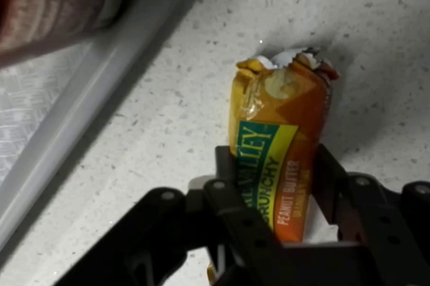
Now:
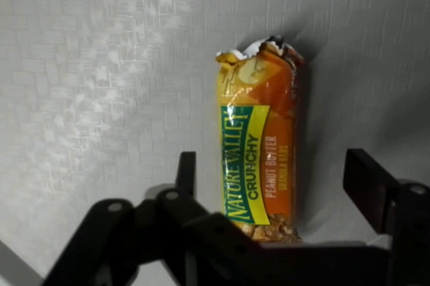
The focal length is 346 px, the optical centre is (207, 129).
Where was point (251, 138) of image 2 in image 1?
moved
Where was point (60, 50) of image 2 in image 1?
out of view
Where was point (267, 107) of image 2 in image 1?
moved
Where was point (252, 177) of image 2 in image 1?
moved
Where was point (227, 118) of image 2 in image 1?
moved
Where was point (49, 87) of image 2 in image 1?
out of view
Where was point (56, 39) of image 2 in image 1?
out of view
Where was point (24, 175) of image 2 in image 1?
out of view
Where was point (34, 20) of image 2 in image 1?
out of view
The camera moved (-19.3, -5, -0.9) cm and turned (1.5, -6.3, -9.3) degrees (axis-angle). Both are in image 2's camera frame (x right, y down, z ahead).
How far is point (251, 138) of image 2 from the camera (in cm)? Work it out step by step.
In image 1: it moved, so can't triangulate
Depth ≈ 17.5 cm
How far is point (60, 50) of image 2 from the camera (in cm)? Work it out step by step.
In image 1: out of view, so can't triangulate
Depth ≈ 20.5 cm
